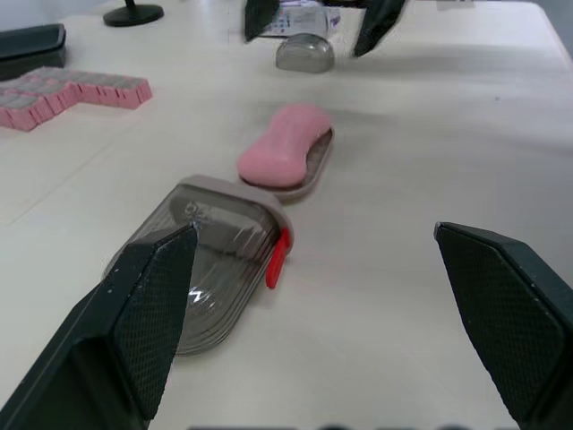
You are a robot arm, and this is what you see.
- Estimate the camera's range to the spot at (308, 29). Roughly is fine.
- 44 cm.
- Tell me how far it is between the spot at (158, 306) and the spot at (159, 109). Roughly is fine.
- 32 cm.
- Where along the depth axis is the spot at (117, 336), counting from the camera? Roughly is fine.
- 6 cm.
